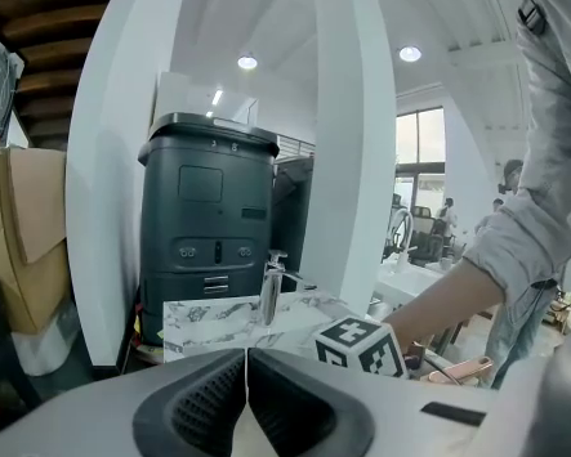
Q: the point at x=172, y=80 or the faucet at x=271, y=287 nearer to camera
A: The faucet at x=271, y=287
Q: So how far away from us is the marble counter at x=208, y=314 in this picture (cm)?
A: 38.0 cm
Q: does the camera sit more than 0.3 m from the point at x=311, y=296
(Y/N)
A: Y
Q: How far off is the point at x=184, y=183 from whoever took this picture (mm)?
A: 624 mm
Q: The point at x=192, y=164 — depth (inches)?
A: 24.9 in
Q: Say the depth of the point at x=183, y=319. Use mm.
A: 350 mm
